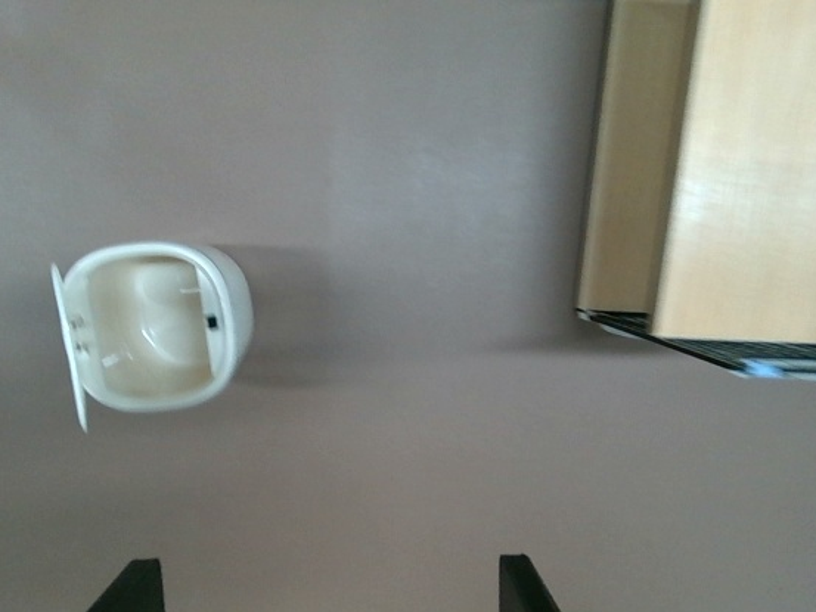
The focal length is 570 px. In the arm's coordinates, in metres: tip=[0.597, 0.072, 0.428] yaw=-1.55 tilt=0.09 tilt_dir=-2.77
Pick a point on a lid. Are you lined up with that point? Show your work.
Lid: at (78, 390)
Spot straight below the gripper: (351, 318)
Error right in the image ≈ -0.219 m
Error up in the image ≈ -0.034 m
Image right, in the arm's axes = (cos(yaw), sin(yaw)) = (cos(-1.55), sin(-1.55)) = (0.021, -1.000)
Image up, in the arm's axes = (-sin(yaw), cos(yaw)) = (1.000, 0.021)
Move = error right × image right + error up × image up = -0.219 × (0.021, -1.000) + (-0.034) × (1.000, 0.021) = (-0.039, 0.218) m
New position = tip + move = (0.597, 0.072) + (-0.039, 0.218) = (0.558, 0.290) m
Distance to move = √((-0.039)² + 0.218²) = 0.221 m
Lined up (within 0.02 m)? 0.221 ≥ 0.02, so no
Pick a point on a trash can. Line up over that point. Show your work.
Trash can: at (157, 320)
Spot straight below the gripper: (351, 318)
Error right in the image ≈ -0.174 m
Error up in the image ≈ 0.012 m
Image right, in the arm's axes = (cos(yaw), sin(yaw)) = (cos(-1.55), sin(-1.55)) = (0.021, -1.000)
Image up, in the arm's axes = (-sin(yaw), cos(yaw)) = (1.000, 0.021)
Move = error right × image right + error up × image up = -0.174 × (0.021, -1.000) + 0.012 × (1.000, 0.021) = (0.008, 0.174) m
New position = tip + move = (0.597, 0.072) + (0.008, 0.174) = (0.605, 0.246) m
Distance to move = √(0.008² + 0.174²) = 0.174 m
Lined up before moving (within 0.02 m)? 0.174 ≥ 0.02, so no
